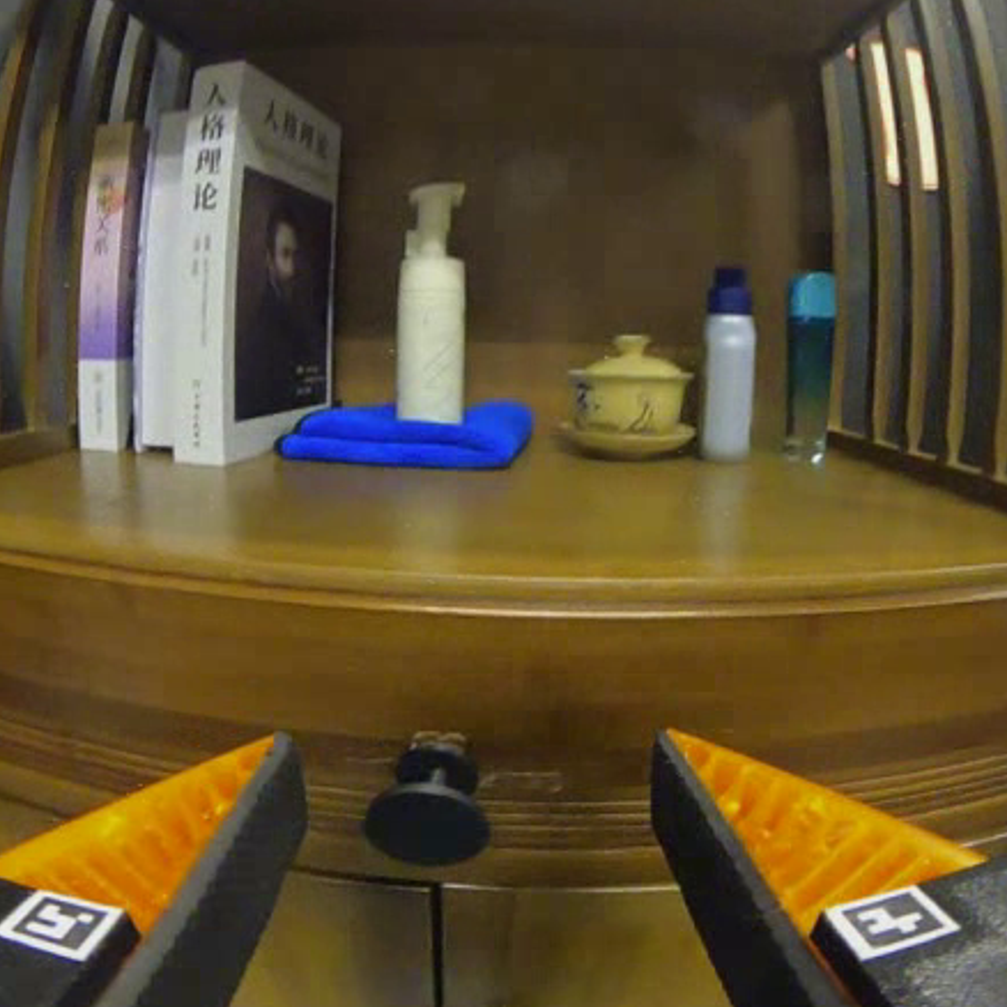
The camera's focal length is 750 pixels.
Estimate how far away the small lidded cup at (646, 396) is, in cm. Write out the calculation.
Actual size ≈ 7.3 cm
Edges: (573, 396), (686, 396)
Size in the image = 686 − 573 = 113 px
Distance = focal length × actual size ÷ size in the image = 750 × 7.3 ÷ 113 = 48.5 cm
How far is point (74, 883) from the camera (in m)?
0.080
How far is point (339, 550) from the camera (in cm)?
26.0
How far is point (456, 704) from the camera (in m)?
0.229
